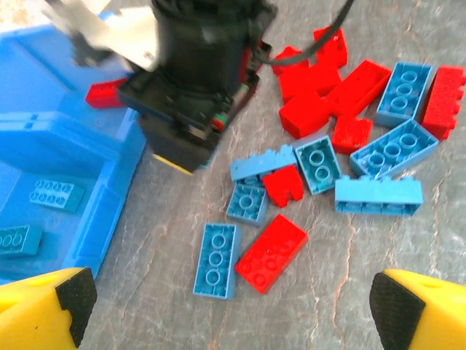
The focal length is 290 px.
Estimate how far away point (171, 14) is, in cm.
14.1
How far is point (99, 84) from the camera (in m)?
0.42
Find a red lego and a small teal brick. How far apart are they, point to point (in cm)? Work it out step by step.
Red lego: pixel (272, 251), depth ≈ 24.7 cm
Small teal brick: pixel (55, 195), depth ≈ 35.5 cm
Offset across the image ≈ 25.8 cm
Depth offset = 35.5 − 24.7 = 10.8 cm
Distance = √(offset across the image² + depth offset²) = √(25.8² + 10.8²) = 28.0 cm
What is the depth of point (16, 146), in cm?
32.8
